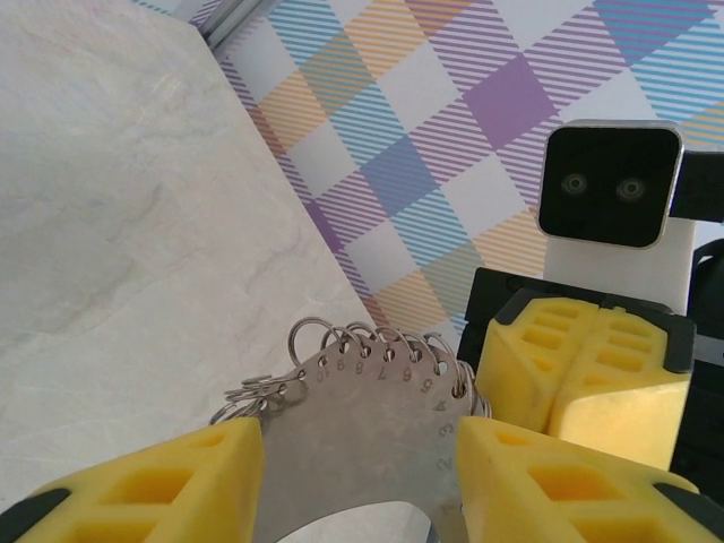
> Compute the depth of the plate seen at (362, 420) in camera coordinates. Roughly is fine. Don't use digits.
Fourteen centimetres.
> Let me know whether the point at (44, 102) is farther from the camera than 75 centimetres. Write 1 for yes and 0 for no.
0
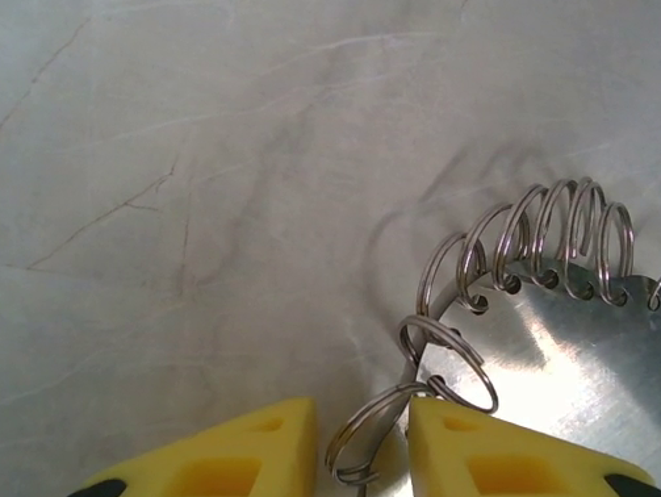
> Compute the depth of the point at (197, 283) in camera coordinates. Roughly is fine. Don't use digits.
Nine centimetres.
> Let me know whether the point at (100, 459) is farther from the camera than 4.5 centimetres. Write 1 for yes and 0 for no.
1
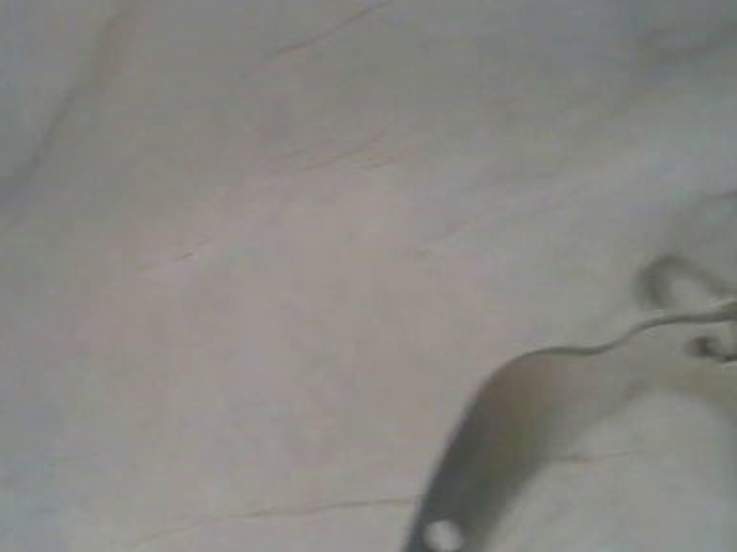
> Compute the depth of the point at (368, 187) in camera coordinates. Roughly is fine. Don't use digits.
Nineteen centimetres.
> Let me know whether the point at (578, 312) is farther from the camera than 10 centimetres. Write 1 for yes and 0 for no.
1
